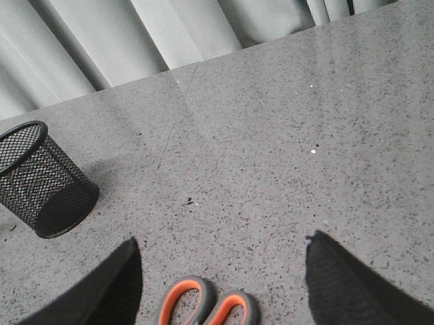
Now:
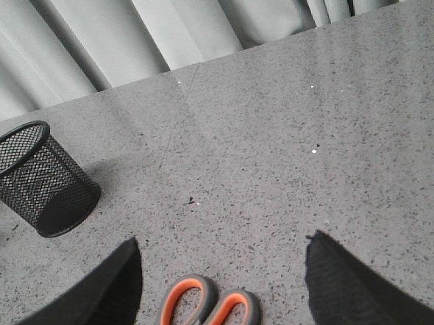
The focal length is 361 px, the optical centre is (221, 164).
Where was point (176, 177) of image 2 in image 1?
[174, 177]
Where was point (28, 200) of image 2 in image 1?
[26, 201]
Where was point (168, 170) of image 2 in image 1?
[166, 171]
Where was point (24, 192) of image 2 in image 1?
[22, 192]
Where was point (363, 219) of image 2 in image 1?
[363, 220]
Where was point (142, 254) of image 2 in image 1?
[141, 254]
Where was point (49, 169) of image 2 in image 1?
[47, 169]
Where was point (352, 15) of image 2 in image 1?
[352, 14]
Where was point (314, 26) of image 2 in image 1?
[313, 25]
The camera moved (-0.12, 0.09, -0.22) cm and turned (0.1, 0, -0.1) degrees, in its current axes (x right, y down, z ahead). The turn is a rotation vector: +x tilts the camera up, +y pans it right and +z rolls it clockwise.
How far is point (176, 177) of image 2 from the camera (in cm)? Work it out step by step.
Same point in image 1: (174, 177)
Lens distortion: small
Without the rotation = (174, 177) rotated by (-0.1, 0, 0.1) degrees = (174, 178)
Shift in x = 174 - 176 = -2 px, too small to triangulate
Estimated depth ≈ 40.2 cm
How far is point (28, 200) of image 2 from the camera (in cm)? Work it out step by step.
Same point in image 1: (26, 201)
Lens distortion: small
Without the rotation = (26, 201) rotated by (-0.1, 0, 0.1) degrees = (26, 201)
Shift in x = 26 - 28 = -2 px, too small to triangulate
Estimated depth ≈ 37.6 cm
